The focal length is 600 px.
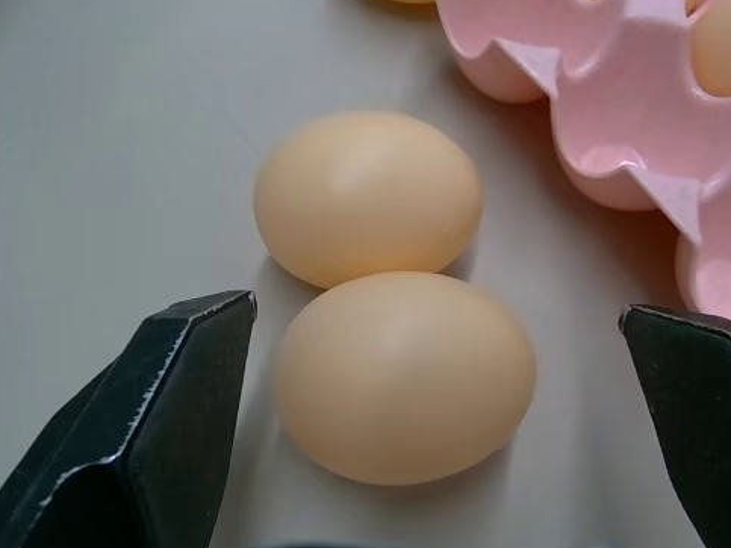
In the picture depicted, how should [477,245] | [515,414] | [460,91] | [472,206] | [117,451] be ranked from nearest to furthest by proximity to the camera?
[117,451]
[515,414]
[472,206]
[477,245]
[460,91]

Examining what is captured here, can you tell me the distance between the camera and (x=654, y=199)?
120 mm

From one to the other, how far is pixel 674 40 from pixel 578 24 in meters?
0.03

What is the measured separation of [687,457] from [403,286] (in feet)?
0.17

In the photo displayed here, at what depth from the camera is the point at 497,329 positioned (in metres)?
0.10

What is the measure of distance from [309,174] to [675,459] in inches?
3.19

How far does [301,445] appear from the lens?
104 millimetres

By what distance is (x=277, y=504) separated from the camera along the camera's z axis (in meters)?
0.11

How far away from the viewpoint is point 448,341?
9.9cm

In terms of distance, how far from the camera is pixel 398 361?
0.10 m

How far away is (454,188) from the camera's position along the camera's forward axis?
120mm

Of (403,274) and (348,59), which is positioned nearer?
(403,274)

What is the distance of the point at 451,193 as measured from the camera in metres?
0.12

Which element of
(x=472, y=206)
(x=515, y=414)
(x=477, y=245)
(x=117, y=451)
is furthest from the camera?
(x=477, y=245)

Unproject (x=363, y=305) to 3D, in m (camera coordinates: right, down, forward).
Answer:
(0.000, 0.005, 0.104)

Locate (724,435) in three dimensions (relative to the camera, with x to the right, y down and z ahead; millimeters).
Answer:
(44, 20, 71)

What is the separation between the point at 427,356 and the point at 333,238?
0.03m

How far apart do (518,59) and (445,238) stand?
5.0 centimetres

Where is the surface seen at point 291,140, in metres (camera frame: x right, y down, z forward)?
(-0.015, -0.028, 0.125)

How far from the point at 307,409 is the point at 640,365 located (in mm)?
55

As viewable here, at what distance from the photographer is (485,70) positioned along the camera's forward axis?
0.15 metres

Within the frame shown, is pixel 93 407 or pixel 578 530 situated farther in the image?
pixel 578 530

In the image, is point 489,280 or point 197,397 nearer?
point 197,397
